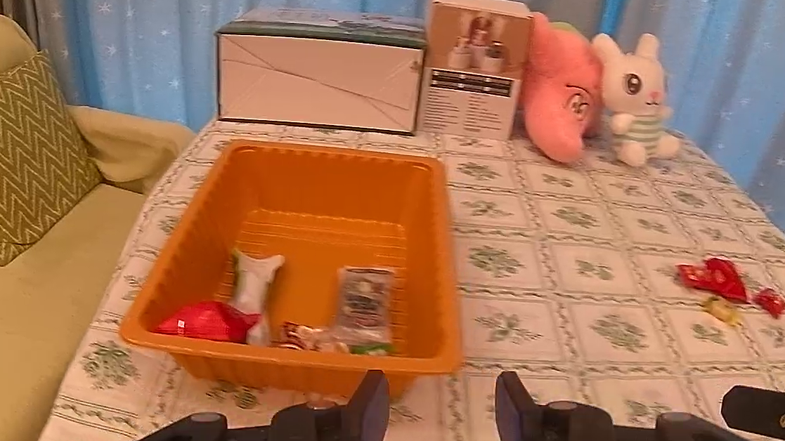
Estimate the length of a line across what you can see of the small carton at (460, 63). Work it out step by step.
Physical span ≈ 13.0 cm
Edges: (426, 60), (524, 70)
Apparent span = √((524 - 426)² + (70 - 60)²) = 99 px
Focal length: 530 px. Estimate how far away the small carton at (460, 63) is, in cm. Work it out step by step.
Distance from the camera = focal length · physical span / apparent span = 530 · 13.0 / 99 = 69.6 cm
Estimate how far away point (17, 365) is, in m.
0.645
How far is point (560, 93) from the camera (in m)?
0.696
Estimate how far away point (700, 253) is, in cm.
56.3
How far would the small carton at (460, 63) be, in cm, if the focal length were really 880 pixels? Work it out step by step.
Distance from the camera = focal length · physical span / apparent span = 880 · 13.0 / 99 = 115.6 cm
